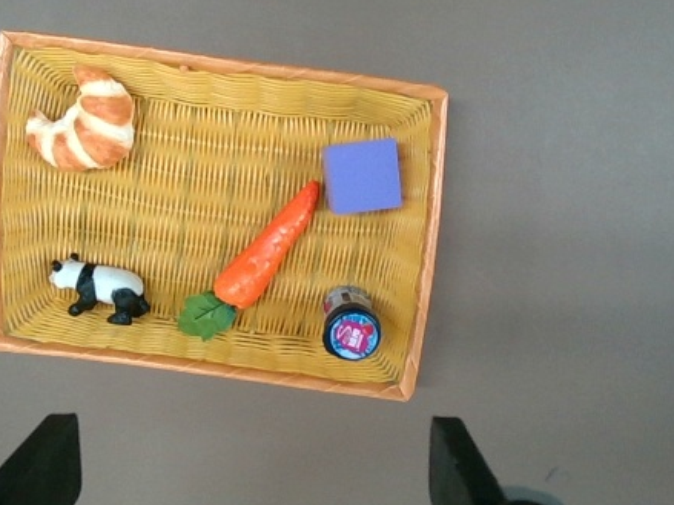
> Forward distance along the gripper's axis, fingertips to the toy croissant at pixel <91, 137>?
around 14.7 inches
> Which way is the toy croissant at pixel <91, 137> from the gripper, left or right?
left
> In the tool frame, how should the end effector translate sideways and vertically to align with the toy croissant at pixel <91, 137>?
6.6 inches left, then 4.3 inches up
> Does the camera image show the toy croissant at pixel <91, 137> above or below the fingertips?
above
